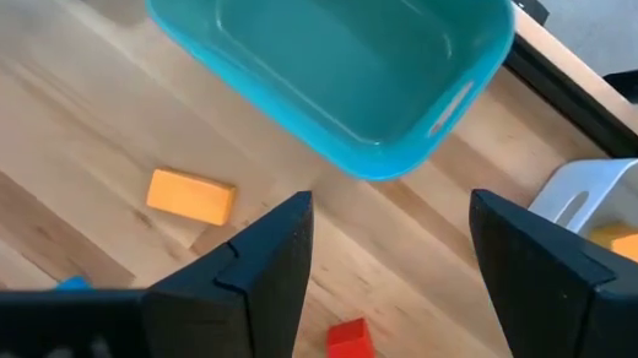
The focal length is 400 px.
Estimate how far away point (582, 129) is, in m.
0.323
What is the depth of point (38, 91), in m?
0.315
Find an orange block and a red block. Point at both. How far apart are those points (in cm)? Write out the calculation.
Orange block: pixel (189, 195), depth ≈ 30.6 cm
Red block: pixel (350, 337), depth ≈ 30.3 cm
Difference in the image plane ≈ 16.5 cm
Depth difference = 30.6 - 30.3 = 0.3 cm
Straight-line distance = √(difference in the image plane² + depth difference²) = √(16.5² + 0.3²) = 16.5 cm
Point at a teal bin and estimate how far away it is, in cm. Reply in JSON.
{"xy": [325, 39], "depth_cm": 31.5}
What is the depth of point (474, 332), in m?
0.331
